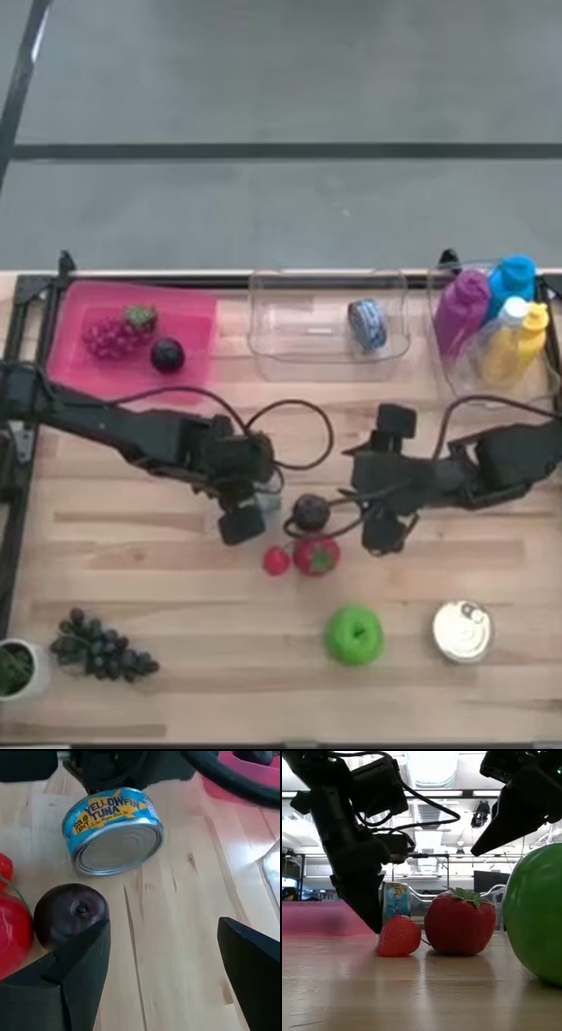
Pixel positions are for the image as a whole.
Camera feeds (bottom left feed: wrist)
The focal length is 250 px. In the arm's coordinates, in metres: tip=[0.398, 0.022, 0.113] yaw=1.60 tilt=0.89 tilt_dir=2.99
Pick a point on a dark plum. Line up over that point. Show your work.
Dark plum: at (71, 913)
Spot straight below the gripper: (126, 979)
Offset right in the picture: about -0.049 m
Offset up in the picture: about 0.033 m
Picture right, in the arm's axes = (cos(yaw), sin(yaw)) = (cos(1.60), sin(1.60)) = (-0.029, 1.000)
Picture up, in the arm's axes = (-sin(yaw), cos(yaw)) = (-1.000, -0.029)
Move = offset right * picture right + offset up * picture up = -0.049 * (-0.029, 1.000) + 0.033 * (-1.000, -0.029) = (-0.032, -0.050) m
Target = tip + move = (0.398, 0.022) + (-0.032, -0.050) = (0.366, -0.028) m
Length of the move = sqrt((-0.032)^2 + (-0.050)^2) = 0.059 m
Lined up already (within 0.02 m)? 0.059 >= 0.02, so no
